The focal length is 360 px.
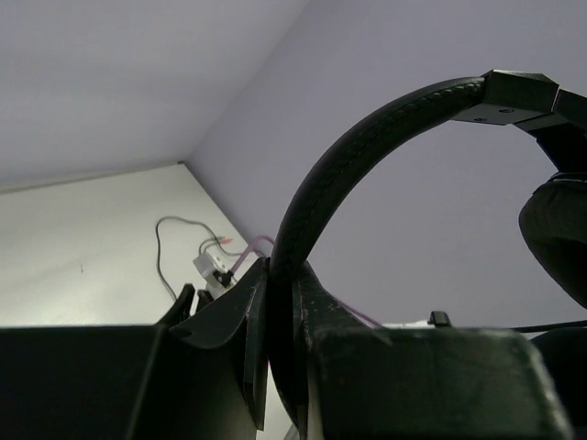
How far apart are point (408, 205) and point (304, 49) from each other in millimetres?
448

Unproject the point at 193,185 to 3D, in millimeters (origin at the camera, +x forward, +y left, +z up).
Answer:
(1039, 299, 115)

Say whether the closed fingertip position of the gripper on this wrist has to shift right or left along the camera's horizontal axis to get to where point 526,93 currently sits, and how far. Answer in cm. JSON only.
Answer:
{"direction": "right", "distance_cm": 8.0}

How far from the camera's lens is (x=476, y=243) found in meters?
0.791

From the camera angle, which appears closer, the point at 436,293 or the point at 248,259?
the point at 436,293

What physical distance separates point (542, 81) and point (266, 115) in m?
0.872

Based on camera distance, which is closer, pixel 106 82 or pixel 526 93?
pixel 526 93

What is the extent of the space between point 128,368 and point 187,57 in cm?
77.4

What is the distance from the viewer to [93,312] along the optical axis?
2.052 feet

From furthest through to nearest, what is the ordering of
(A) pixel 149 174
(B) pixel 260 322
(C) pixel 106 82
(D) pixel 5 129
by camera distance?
(A) pixel 149 174 → (C) pixel 106 82 → (D) pixel 5 129 → (B) pixel 260 322

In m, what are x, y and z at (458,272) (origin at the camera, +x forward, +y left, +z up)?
(0.822, -0.373, -0.109)

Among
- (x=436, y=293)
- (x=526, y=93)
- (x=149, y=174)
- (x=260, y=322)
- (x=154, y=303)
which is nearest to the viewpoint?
(x=260, y=322)

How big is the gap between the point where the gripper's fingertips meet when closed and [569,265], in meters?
0.123

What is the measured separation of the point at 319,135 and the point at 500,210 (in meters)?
0.443

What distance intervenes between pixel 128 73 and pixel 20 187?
304 millimetres

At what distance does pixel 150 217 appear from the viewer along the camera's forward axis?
33.57 inches

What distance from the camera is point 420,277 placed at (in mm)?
862

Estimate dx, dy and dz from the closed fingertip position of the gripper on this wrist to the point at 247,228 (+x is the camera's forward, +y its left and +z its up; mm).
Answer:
(901, 137, 6)

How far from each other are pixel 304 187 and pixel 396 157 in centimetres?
75.8

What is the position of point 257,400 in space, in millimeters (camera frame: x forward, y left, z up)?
(85, 9, -41)

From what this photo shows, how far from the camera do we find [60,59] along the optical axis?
513 mm

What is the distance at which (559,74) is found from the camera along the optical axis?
665 millimetres

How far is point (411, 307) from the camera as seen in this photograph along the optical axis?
2.916ft

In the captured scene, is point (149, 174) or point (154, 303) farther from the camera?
point (149, 174)

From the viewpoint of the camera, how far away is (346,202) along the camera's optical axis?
0.899 m

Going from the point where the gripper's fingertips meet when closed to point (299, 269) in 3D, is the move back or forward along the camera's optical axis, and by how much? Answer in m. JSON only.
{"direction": "back", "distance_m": 0.031}

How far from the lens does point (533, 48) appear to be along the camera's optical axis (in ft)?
2.201
